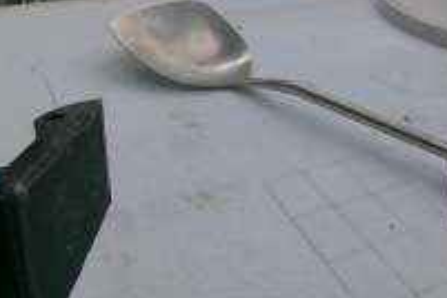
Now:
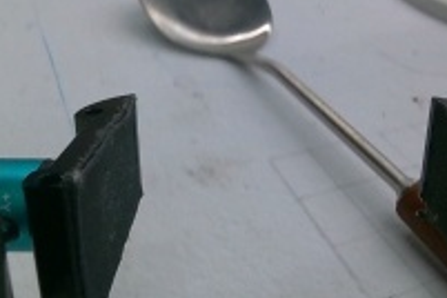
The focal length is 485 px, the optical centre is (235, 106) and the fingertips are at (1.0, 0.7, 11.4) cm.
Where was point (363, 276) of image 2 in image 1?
[356, 290]
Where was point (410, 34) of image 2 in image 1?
[400, 57]
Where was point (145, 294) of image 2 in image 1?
out of view
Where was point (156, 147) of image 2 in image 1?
[154, 176]
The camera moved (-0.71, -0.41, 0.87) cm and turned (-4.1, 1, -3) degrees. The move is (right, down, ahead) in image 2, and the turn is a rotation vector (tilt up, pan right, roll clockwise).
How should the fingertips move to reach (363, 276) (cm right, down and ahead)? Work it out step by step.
Same point in image 1: (356, 290)
Lens distortion: small
Corrected for the turn = (356, 290) rotated by (4.1, -1, 3) degrees = (336, 256)
Shift in x = 336 - 363 = -27 px
Pixels from centre = 336 - 235 = 101 px
Depth = (focal length * move right - pixels from centre * move ahead) / shift = (485 * (-0.71) - 101 * 0.87) / (-27) = (-344.35 - 87.87) / (-27) = -432.22 / (-27) = 16.0 cm
Right of the camera = (x - centre x) * depth / focal length = (363 - 235) * 16.0 / 485 = 4.2 cm
Down from the camera = (y - centre y) * depth / focal length = (276 - 106) * 16.0 / 485 = 5.6 cm
From the fingertips = (right, down, depth) - fingertips = (4.2, 5.6, 16.0) - (1.0, 0.7, 11.4) = (3.2, 4.9, 4.6) cm
Would the fingertips close on that exact spot? no
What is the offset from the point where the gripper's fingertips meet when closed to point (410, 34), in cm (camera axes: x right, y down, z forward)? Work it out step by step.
Same point in image 1: (400, 57)
Lens distortion: small
Corrected for the turn = (400, 57) rotated by (4.1, -1, 3) degrees = (395, 31)
Shift in x = 395 - 410 = -15 px
Pixels from centre = 395 - 235 = 160 px
Depth = (focal length * move right - pixels from centre * move ahead) / shift = (485 * (-0.71) - 160 * 0.87) / (-15) = (-344.35 - 139.2) / (-15) = -483.55 / (-15) = 32.2 cm
Right of the camera = (x - centre x) * depth / focal length = (410 - 235) * 32.2 / 485 = 11.6 cm
Down from the camera = (y - centre y) * depth / focal length = (34 - 106) * 32.2 / 485 = -4.8 cm
From the fingertips = (right, down, depth) - fingertips = (11.6, -4.8, 32.2) - (1.0, 0.7, 11.4) = (10.6, -5.5, 20.8) cm
Would the fingertips close on that exact spot? no
